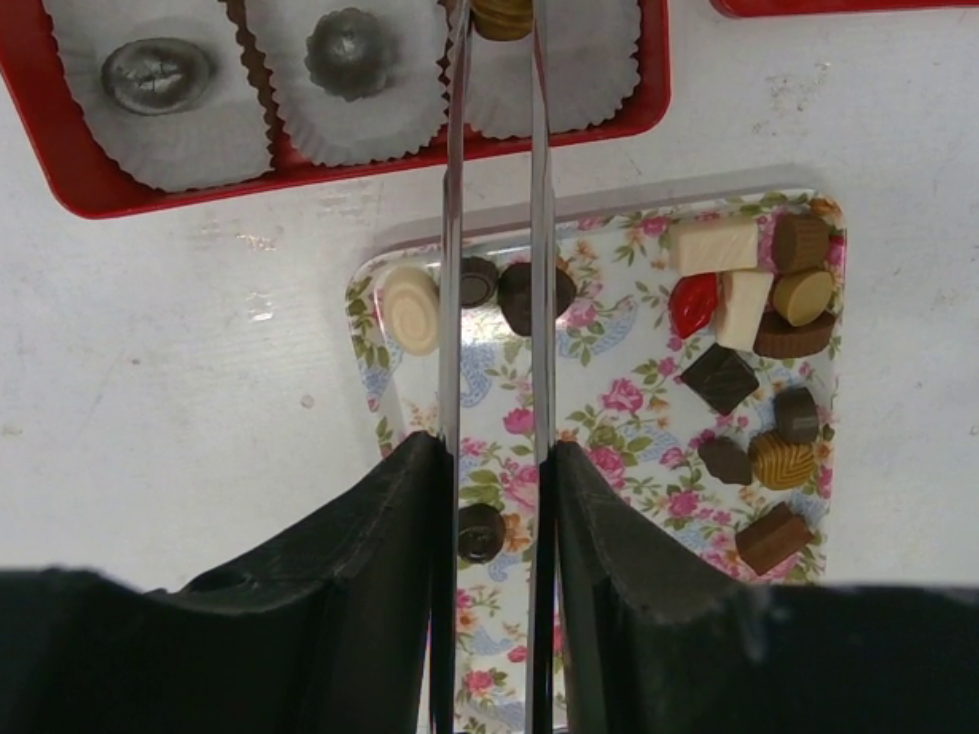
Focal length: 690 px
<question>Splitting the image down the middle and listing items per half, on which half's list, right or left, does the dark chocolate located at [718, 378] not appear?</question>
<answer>left</answer>
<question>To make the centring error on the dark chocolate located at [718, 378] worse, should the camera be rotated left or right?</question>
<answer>left</answer>
